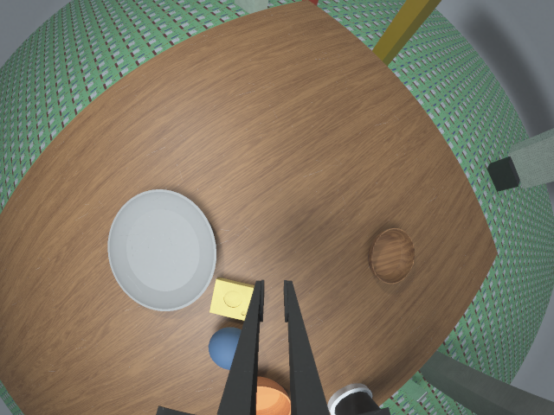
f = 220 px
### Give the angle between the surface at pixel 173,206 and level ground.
About 30 degrees

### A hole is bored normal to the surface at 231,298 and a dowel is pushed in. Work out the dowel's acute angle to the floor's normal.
About 0 degrees

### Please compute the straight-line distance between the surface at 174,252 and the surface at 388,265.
About 35.3 cm

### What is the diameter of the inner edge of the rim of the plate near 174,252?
About 17.8 cm

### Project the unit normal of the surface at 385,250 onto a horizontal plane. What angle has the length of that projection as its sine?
About 0 degrees

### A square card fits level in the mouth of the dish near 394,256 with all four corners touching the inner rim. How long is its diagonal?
About 8.9 cm

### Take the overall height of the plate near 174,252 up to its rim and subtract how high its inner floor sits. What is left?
About 1.6 cm

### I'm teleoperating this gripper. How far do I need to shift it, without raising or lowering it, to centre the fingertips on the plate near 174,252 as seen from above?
About 15.8 cm

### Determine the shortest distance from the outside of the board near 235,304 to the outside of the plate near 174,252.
About 0.6 cm

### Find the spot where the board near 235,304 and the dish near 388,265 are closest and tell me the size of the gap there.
About 16.9 cm

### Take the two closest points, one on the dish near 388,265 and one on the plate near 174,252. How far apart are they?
About 23.2 cm

